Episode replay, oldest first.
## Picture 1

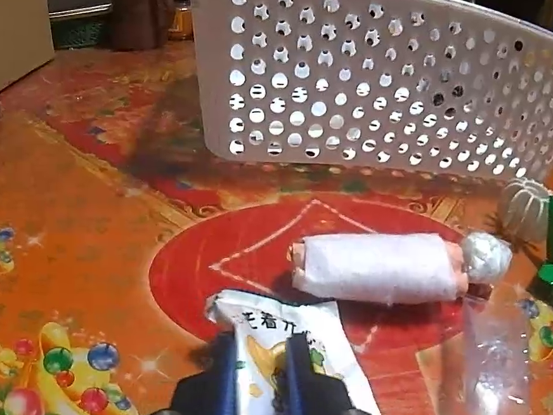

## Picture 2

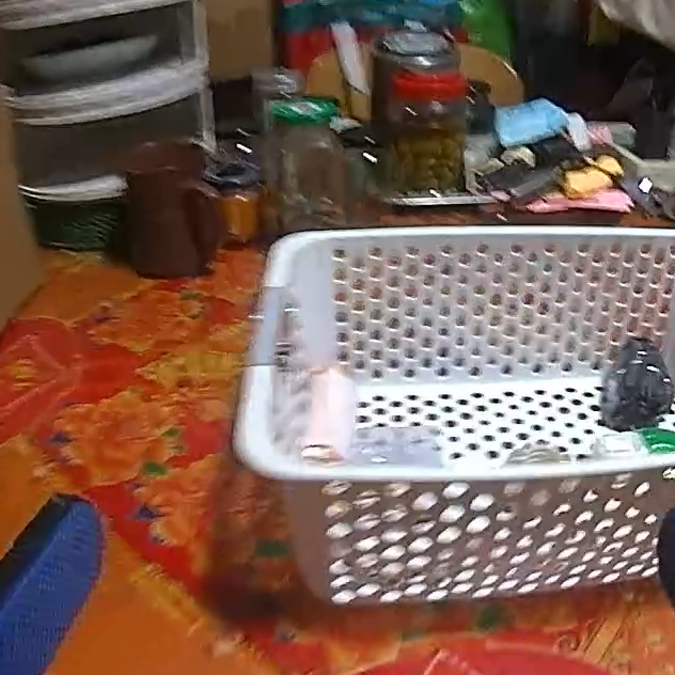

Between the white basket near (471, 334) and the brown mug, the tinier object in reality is the brown mug.
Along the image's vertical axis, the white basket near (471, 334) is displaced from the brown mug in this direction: down.
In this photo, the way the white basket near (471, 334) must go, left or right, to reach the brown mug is left.
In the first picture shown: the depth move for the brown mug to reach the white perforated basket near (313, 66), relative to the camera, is closer
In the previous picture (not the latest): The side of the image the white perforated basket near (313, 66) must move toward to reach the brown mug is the left.
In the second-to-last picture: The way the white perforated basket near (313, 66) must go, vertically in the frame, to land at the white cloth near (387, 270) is down.
